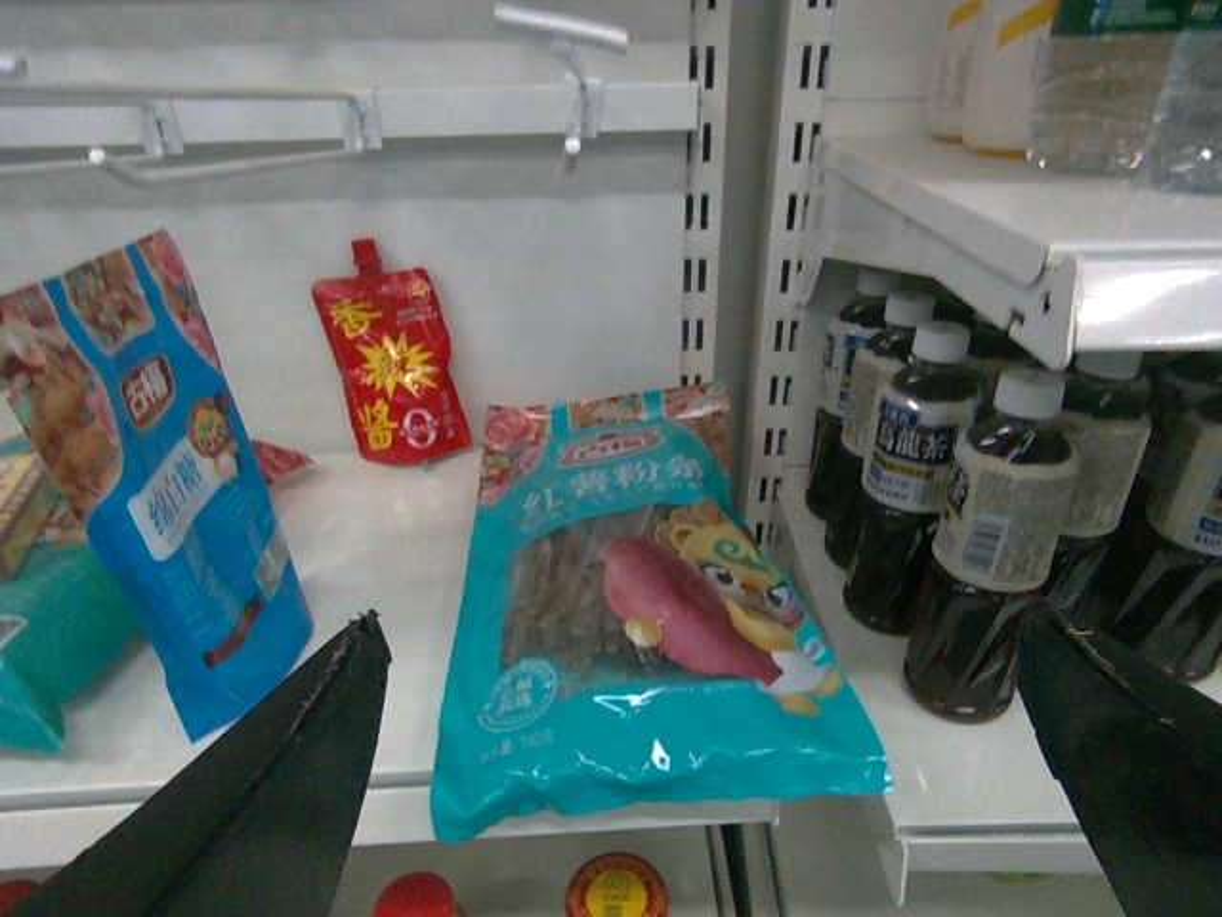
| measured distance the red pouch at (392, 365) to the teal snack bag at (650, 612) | 32.2 centimeters |
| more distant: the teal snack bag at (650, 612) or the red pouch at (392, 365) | the red pouch |
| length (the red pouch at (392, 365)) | 17.3 centimeters |
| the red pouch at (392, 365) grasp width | 8.9 centimeters |
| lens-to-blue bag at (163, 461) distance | 34.8 centimeters |
